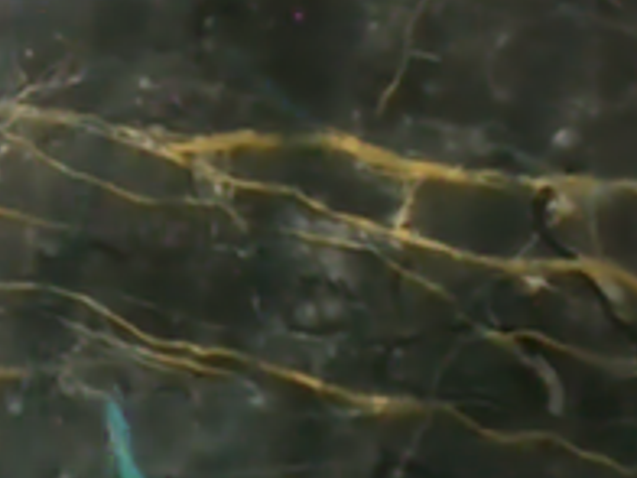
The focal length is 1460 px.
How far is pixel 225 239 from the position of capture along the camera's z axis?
29.0 centimetres

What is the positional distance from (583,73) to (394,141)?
0.037 meters

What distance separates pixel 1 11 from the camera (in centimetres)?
28.0

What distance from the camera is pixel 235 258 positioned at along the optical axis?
0.954 ft

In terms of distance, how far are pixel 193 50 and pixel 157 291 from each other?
48 millimetres

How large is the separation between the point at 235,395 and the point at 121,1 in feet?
0.264

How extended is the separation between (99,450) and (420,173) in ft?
0.274

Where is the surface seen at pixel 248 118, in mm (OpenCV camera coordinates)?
(-13, -23, 287)

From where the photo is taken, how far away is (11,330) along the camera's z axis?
0.950 feet

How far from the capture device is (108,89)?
0.284 metres

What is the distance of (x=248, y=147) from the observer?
288 millimetres

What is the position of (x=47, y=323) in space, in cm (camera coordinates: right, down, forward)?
(-5.3, 1.7, 29.0)

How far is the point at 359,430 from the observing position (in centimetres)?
29.7

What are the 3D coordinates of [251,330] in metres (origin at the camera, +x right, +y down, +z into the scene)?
(-0.013, 0.018, 0.293)

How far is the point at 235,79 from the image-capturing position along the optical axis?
11.24 inches

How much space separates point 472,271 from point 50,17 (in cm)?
9.5

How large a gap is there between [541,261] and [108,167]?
84mm

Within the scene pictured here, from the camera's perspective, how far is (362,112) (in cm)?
28.8
